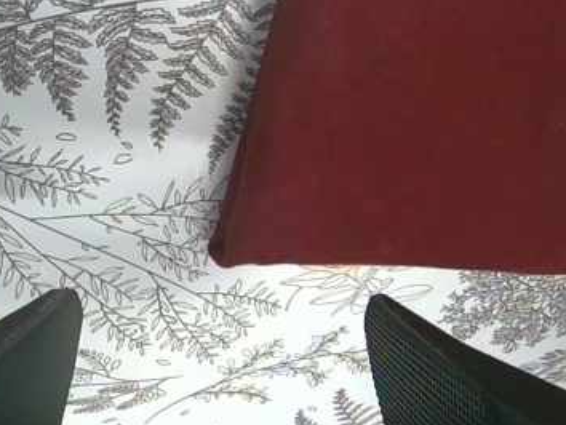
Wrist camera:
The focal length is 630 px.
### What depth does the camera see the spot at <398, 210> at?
199 mm.

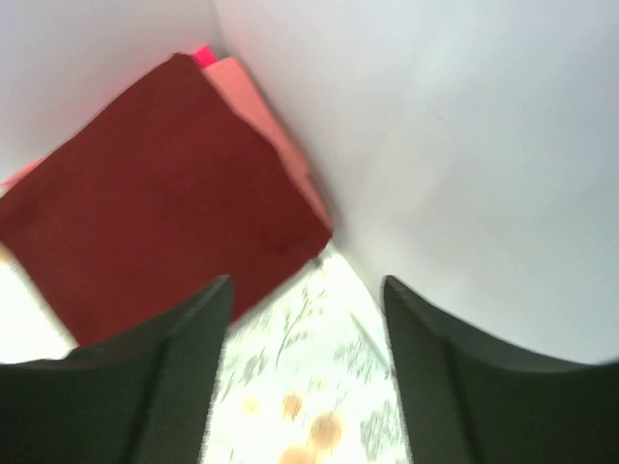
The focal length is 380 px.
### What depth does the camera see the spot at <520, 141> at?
120 mm.

